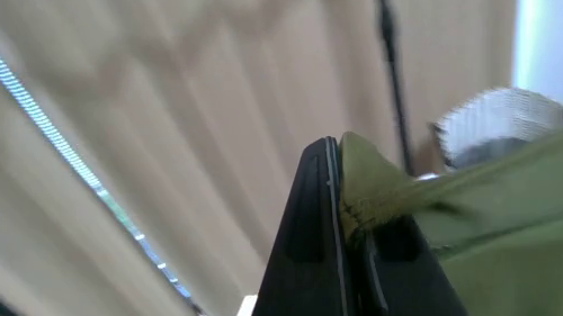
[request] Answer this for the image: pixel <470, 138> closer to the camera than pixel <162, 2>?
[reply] No
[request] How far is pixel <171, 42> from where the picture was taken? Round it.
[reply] Around 75 centimeters
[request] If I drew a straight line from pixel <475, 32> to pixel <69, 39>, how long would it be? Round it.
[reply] Around 109 centimeters
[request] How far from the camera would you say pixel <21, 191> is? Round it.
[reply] Around 76 centimeters
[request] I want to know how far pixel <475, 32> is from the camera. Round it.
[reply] Around 112 centimeters
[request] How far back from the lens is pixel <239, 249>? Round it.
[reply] Around 104 centimeters
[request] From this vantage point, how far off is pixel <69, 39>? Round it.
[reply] Around 68 centimeters
